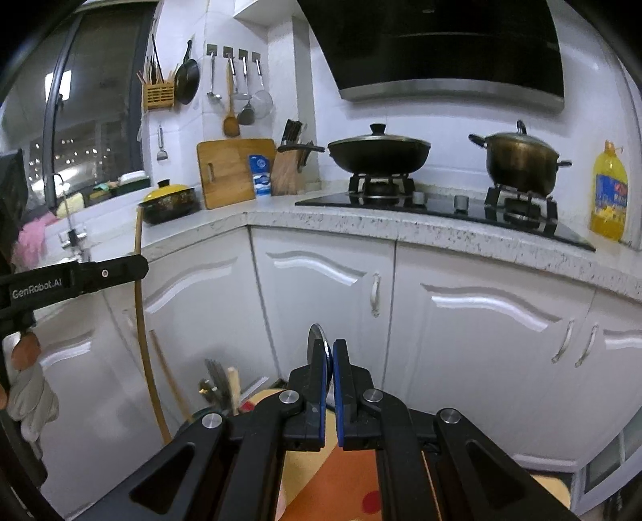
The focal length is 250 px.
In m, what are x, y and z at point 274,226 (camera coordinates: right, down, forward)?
(-0.132, -0.158, 0.653)

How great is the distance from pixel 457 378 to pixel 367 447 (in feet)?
1.840

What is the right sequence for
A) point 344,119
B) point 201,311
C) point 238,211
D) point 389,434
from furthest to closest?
point 344,119, point 238,211, point 201,311, point 389,434

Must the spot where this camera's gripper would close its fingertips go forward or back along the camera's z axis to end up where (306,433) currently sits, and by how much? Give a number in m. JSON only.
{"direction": "back", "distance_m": 0.060}

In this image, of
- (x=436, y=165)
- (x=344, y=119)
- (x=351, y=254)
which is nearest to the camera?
(x=351, y=254)

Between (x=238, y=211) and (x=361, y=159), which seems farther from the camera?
(x=238, y=211)

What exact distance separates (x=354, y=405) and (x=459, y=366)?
53.3cm

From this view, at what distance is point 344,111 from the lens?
93.0 centimetres

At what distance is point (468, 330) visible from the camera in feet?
1.469

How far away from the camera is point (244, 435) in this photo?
0.203 feet

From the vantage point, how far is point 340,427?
0.072 metres

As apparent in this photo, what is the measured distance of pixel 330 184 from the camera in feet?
3.705

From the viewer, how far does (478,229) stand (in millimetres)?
370

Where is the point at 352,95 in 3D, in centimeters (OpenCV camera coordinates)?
(12.3, -77.8, 79.7)

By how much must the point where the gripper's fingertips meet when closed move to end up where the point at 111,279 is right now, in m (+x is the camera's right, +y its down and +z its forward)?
(-0.143, -0.040, -0.008)

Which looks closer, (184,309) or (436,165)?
(184,309)

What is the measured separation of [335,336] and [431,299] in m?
0.310

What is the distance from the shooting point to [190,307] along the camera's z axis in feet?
2.006

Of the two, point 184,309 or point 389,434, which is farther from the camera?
point 184,309

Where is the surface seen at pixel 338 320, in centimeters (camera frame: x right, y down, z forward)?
(4.0, 9.8, 66.1)

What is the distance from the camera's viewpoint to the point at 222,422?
0.066 metres

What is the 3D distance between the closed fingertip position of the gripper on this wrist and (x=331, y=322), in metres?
0.559

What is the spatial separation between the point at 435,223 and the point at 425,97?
73.5cm

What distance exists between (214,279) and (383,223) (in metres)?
0.486

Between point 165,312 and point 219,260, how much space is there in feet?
0.706

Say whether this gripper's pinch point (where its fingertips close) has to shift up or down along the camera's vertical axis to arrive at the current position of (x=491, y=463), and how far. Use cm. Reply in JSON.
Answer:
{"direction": "down", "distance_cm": 1.6}

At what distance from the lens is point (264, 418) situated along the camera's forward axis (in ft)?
0.228
